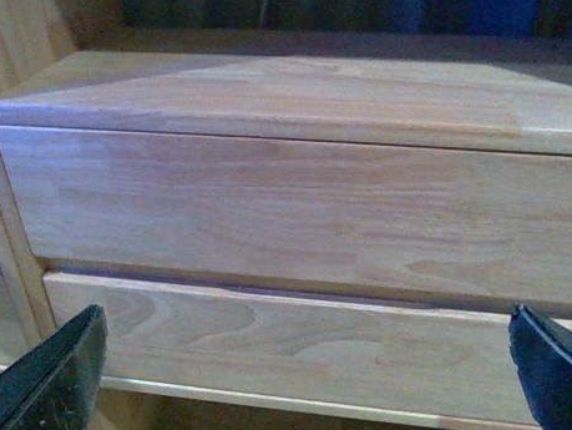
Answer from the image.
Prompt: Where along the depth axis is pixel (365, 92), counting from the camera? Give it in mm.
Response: 395

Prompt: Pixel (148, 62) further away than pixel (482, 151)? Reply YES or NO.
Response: YES

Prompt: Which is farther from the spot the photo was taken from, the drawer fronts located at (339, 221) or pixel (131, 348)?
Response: pixel (131, 348)

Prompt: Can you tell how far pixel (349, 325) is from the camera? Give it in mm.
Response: 453

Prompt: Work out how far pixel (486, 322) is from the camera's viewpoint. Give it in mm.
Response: 432

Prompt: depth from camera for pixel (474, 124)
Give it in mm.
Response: 341

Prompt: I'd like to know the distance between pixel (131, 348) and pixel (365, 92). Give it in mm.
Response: 341

